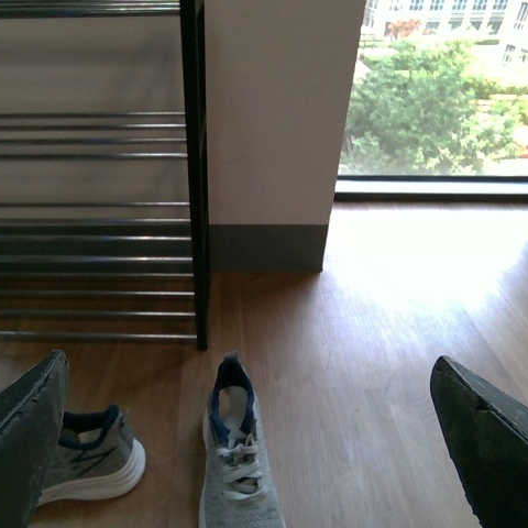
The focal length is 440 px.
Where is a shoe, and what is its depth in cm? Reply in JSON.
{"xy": [98, 461], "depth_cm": 54.7}
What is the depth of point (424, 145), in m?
1.264
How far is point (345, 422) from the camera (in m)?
0.671
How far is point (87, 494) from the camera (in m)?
0.568
